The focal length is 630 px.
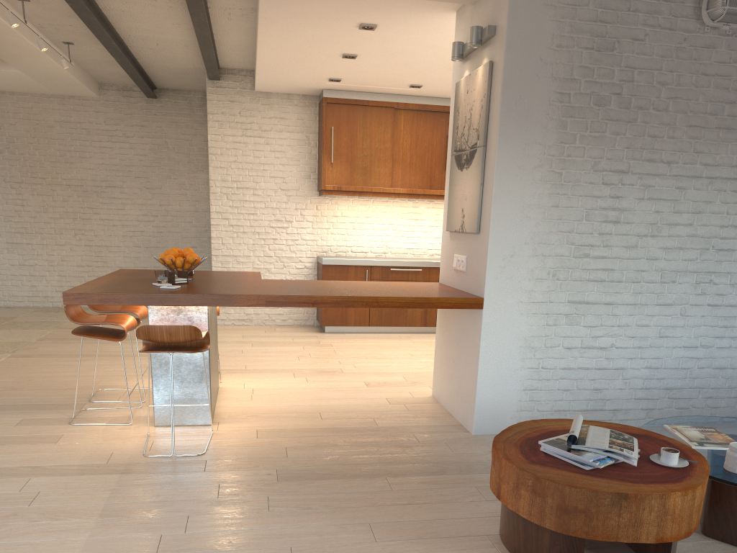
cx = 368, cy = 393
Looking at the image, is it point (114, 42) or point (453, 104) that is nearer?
point (453, 104)

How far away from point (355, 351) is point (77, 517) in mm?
4242

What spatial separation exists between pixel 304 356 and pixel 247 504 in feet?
11.4

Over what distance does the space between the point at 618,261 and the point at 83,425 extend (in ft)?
12.0

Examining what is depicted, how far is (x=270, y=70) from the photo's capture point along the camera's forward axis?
6418mm

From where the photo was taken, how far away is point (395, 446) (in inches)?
156

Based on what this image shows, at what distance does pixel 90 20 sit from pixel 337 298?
361 centimetres

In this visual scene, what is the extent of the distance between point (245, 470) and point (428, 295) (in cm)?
159

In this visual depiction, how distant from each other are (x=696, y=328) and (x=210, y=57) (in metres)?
5.25

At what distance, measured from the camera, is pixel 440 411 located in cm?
473

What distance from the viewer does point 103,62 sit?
7.30 m

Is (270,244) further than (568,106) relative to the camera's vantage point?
Yes

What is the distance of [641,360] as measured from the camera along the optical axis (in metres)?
4.30

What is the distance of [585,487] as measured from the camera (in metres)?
2.30

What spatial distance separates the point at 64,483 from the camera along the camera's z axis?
324 cm

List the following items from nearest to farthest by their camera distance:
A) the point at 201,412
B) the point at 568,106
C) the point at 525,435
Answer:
the point at 525,435 → the point at 568,106 → the point at 201,412

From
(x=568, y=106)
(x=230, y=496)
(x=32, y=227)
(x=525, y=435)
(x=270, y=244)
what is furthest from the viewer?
(x=32, y=227)

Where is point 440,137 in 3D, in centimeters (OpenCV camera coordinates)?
(87, -311, 762)

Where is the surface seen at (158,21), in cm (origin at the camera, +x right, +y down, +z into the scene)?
(-190, -337, 569)

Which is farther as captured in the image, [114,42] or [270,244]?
[270,244]

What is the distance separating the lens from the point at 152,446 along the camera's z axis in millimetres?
3800

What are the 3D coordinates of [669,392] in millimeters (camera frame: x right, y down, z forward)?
(2118, -10, 4413)

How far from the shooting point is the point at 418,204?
817cm
